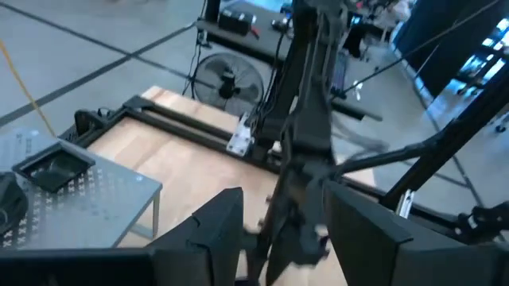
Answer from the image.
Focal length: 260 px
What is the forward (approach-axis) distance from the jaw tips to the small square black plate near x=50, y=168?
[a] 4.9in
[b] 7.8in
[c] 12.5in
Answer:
b
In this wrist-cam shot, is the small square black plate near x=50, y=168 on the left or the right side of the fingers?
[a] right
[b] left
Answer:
b
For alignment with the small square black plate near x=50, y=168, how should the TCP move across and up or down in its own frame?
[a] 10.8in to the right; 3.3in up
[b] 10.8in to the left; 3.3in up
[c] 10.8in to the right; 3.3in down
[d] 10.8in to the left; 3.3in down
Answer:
d
